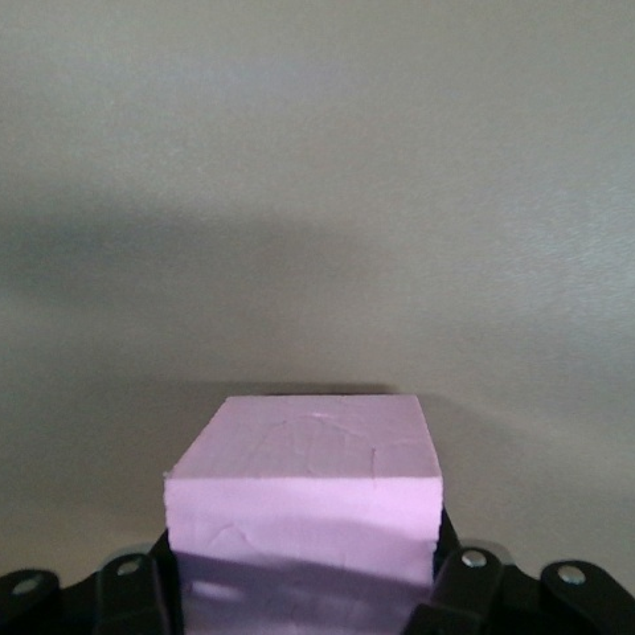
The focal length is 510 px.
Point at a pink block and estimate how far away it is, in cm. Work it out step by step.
Location: (303, 503)
Opposite edges: (167, 515), (439, 515)
Size in pixels = 439 - 167 = 272 px
Real size ~ 6.1 cm
Distance = focal length * real size / size in pixels = 510 * 6.1 / 272 = 11.4 cm
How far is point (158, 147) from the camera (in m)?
0.180
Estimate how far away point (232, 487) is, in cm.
11.2
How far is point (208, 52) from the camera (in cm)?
17.4
